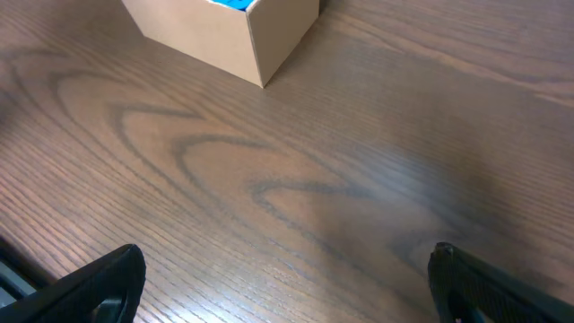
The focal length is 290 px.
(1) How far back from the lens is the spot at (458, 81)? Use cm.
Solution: 31.8 cm
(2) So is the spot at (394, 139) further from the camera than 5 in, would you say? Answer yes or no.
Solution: yes
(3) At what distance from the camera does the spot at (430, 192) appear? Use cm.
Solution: 26.7 cm
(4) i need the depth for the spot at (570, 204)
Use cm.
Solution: 25.3 cm
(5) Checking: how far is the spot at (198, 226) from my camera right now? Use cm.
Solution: 26.9 cm
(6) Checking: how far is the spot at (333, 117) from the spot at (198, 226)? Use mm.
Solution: 173 mm
